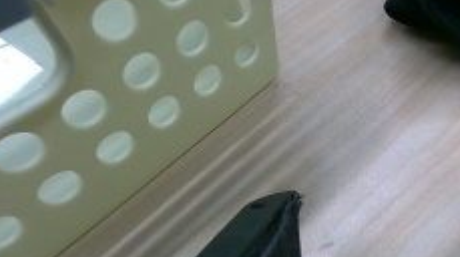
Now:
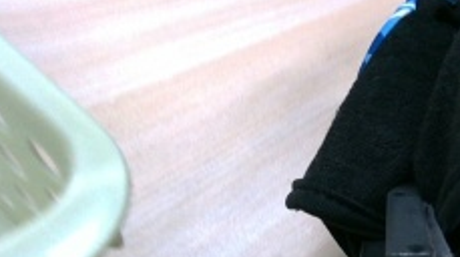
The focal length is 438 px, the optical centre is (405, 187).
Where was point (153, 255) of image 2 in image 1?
[296, 32]
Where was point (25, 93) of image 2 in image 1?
out of view
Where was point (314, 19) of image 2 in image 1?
out of view
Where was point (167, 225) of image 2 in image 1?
[303, 12]
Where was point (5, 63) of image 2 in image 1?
out of view
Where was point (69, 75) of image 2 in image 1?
out of view
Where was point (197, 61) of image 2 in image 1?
out of view
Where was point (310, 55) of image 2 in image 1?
out of view
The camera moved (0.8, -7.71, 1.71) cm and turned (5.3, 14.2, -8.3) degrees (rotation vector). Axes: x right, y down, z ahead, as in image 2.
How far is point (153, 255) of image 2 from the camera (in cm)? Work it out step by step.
Same point in image 1: (296, 32)
Lens distortion: small
Without the rotation = (296, 32) rotated by (-5.3, -14.2, 8.3) degrees = (200, 42)
Parallax in y = 42 − 255 = -213 px
Pixels from centre = 42 − 187 = -145 px
Depth = (focal length × move down − pixels from centre × move ahead) / parallax = (438 × (-7.71) − (-145) × 1.71) / (-213) = (-3376.98 − (-247.95)) / (-213) = -3129.03 / (-213) = 14.7 cm
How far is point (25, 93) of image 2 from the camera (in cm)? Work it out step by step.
Same point in image 1: out of view, so can't triangulate
Estimated depth ≈ 7.2 cm
